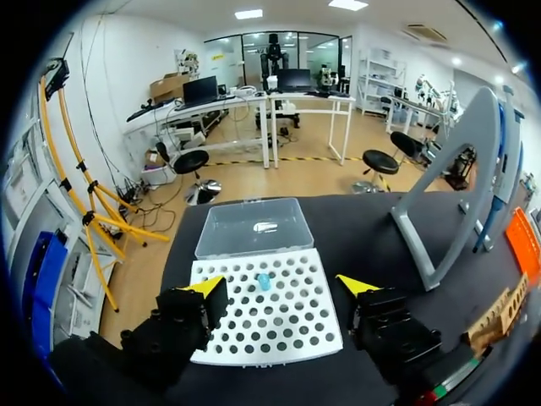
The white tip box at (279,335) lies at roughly 0.4 ft from the camera.
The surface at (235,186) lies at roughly 5.3 ft from the camera.
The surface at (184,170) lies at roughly 4.1 ft from the camera.
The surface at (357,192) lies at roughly 4.8 ft from the camera.
